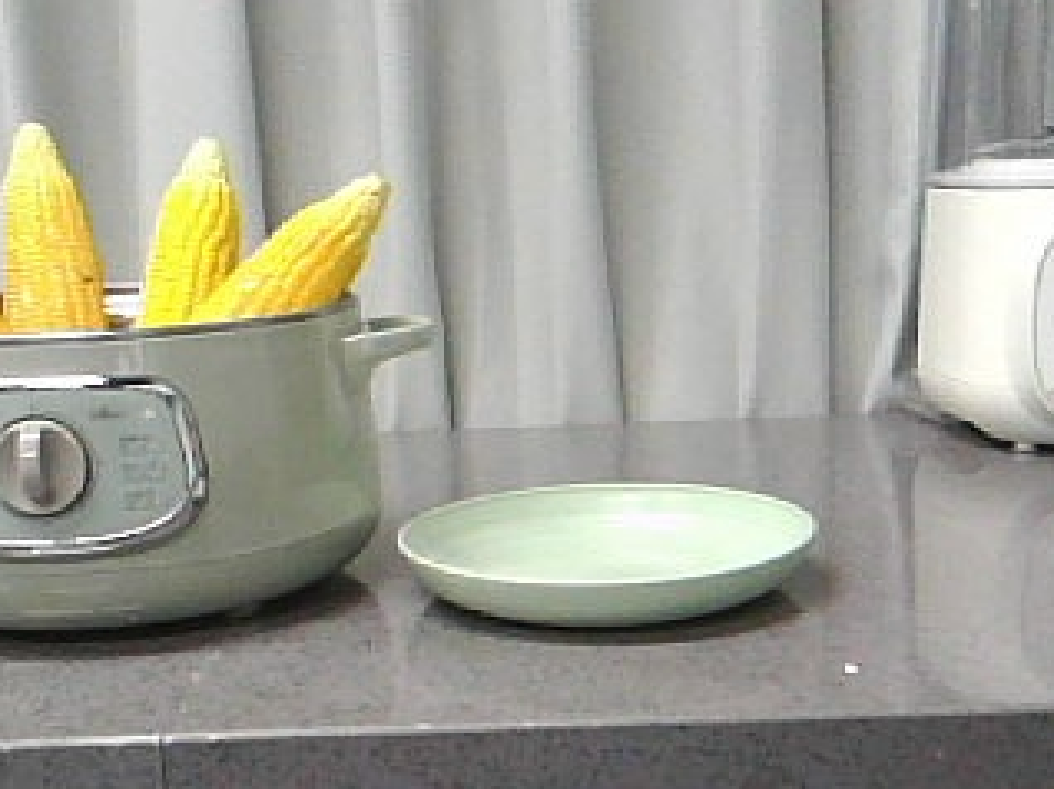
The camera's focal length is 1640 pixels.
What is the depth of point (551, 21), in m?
1.137
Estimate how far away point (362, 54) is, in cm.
116.6
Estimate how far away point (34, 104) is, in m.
1.143
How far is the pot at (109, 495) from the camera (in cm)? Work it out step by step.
True span ≈ 12.4 cm
Opposite edges: (102, 334), (116, 625)
Span in the image = √((116 − 102)² + (625 − 334)²) = 291 px
Distance from the camera = focal length × true span ÷ span in the image = 1640 × 12.4 ÷ 291 = 69.9 cm
